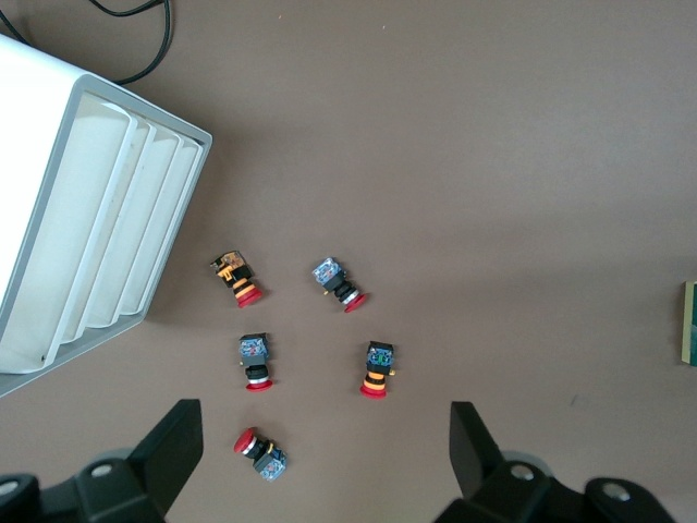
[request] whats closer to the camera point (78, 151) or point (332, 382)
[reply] Point (78, 151)
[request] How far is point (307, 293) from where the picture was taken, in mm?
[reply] 610 mm
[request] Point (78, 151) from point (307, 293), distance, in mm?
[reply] 339 mm
